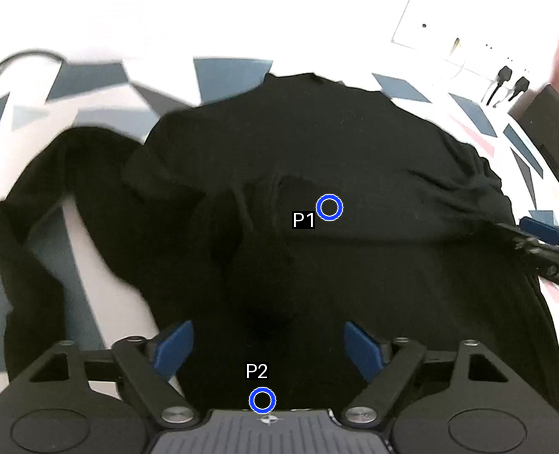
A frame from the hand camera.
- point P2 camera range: 16.4 cm
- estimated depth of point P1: 25.7 cm
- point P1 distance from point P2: 15.9 cm
